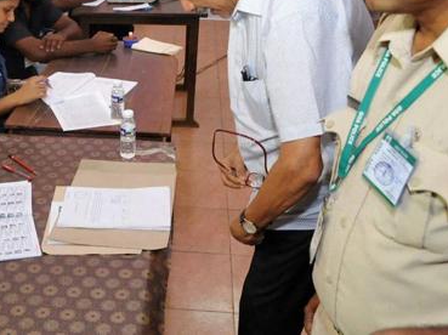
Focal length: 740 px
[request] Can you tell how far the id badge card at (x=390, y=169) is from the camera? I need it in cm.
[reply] roughly 126.0 cm
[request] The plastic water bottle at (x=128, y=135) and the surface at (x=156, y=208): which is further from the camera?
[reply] the plastic water bottle at (x=128, y=135)
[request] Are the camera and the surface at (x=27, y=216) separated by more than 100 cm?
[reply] yes
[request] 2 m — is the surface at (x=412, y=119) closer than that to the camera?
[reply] yes
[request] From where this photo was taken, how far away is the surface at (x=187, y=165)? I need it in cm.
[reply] roughly 345.5 cm
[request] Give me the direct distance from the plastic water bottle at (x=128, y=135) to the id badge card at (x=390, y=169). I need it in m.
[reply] roughly 0.930 m
